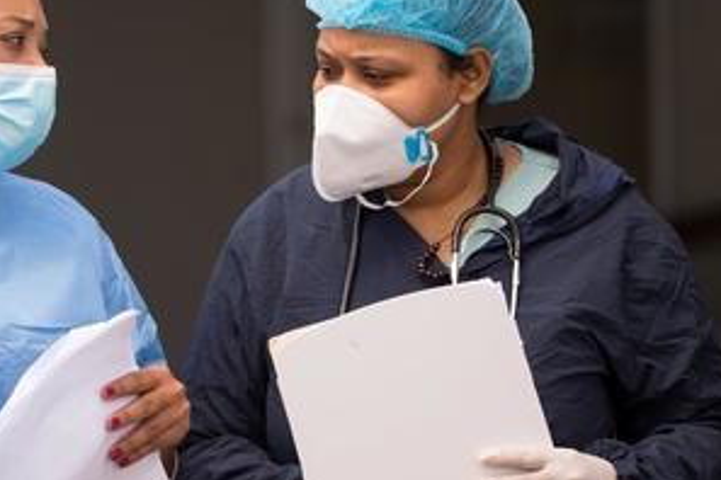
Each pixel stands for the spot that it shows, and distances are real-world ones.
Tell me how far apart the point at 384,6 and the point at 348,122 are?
14cm

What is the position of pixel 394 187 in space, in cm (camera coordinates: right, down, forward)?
(4, -6, 429)

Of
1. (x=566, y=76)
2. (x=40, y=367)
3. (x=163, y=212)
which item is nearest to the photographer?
(x=40, y=367)

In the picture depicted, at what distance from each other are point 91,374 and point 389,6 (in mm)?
512

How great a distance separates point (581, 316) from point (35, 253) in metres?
0.64

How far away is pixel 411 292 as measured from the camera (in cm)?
419

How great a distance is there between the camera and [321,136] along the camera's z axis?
4.10 m

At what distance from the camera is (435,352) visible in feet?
13.3

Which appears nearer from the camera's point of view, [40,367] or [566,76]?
[40,367]

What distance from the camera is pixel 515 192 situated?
426cm

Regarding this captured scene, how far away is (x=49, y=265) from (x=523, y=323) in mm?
565

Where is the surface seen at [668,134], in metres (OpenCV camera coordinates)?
(1.26, -0.43, 16.06)

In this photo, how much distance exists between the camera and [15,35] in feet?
14.1

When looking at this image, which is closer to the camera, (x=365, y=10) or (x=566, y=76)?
(x=365, y=10)

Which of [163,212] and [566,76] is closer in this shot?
[163,212]

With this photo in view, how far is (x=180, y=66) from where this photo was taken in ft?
40.5

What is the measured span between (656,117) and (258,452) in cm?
1206

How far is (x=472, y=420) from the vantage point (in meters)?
4.05

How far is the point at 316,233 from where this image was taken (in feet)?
14.1

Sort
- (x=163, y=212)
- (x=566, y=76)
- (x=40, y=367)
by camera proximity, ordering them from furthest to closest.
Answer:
1. (x=566, y=76)
2. (x=163, y=212)
3. (x=40, y=367)

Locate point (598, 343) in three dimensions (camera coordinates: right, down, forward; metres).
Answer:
(0.25, 0.11, 4.16)

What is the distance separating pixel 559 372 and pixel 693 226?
10986 mm

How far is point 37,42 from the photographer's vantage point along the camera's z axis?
4.34 metres
